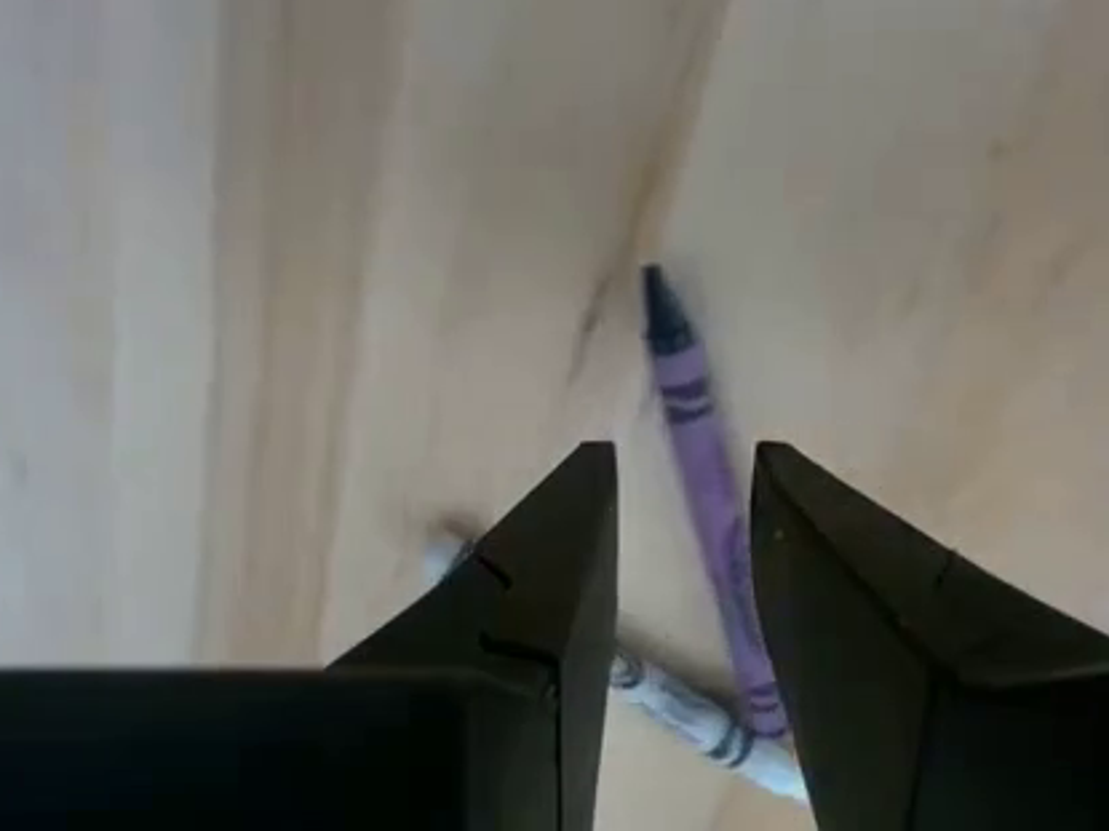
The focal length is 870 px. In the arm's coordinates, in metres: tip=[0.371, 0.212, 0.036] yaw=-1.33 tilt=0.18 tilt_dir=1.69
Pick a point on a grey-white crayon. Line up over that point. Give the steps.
Grey-white crayon: pixel (666, 706)
Going straight down, the gripper lands at: (719, 397)
Error right in the image: about -0.007 m
Error up in the image: about -0.067 m
Image right, in the arm's axes = (cos(yaw), sin(yaw)) = (cos(-1.33), sin(-1.33)) = (0.238, -0.971)
Image up, in the arm's axes = (-sin(yaw), cos(yaw)) = (0.971, 0.238)
Move = error right * image right + error up * image up = -0.007 * (0.238, -0.971) + (-0.067) * (0.971, 0.238) = (-0.067, -0.009) m
Goal = tip + move = (0.371, 0.212) + (-0.067, -0.009) = (0.304, 0.203) m
Distance to move = sqrt((-0.067)^2 + (-0.009)^2) = 0.068 m
Lined up to begin with (within 0.02 m)? 0.068 >= 0.02, so no
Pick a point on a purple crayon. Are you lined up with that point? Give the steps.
Purple crayon: pixel (690, 428)
Going straight down, the gripper lands at: (719, 397)
Error right in the image: about -0.004 m
Error up in the image: about -0.006 m
Image right, in the arm's axes = (cos(yaw), sin(yaw)) = (cos(-1.33), sin(-1.33)) = (0.238, -0.971)
Image up, in the arm's axes = (-sin(yaw), cos(yaw)) = (0.971, 0.238)
Move = error right * image right + error up * image up = -0.004 * (0.238, -0.971) + (-0.006) * (0.971, 0.238) = (-0.007, 0.002) m
Goal = tip + move = (0.371, 0.212) + (-0.007, 0.002) = (0.364, 0.214) m
Distance to move = sqrt((-0.007)^2 + 0.002^2) = 0.007 m
Lined up (within 0.02 m)? 0.007 < 0.02, so yes
